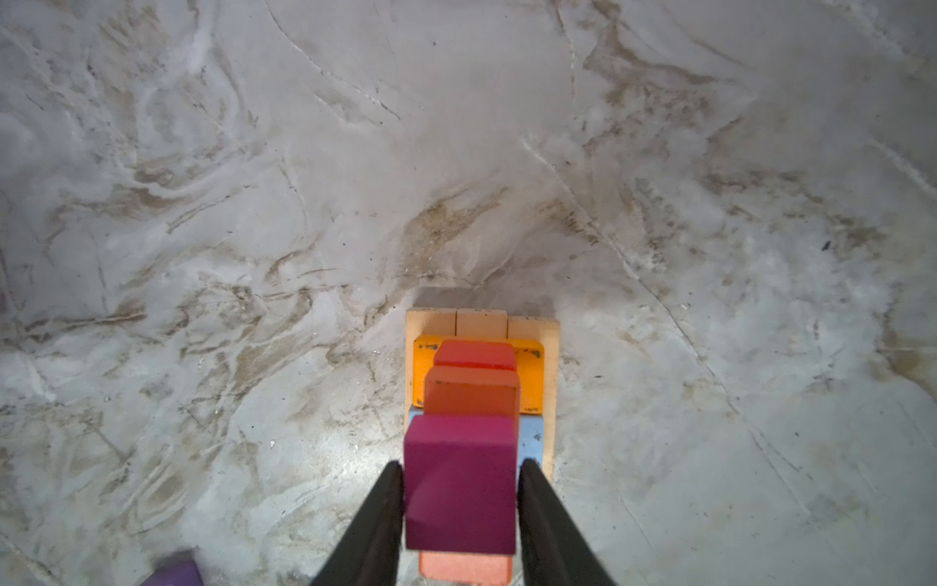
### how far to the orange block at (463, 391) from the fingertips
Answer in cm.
2.2

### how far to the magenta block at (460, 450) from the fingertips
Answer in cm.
1.5

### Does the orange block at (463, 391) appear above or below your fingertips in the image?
above

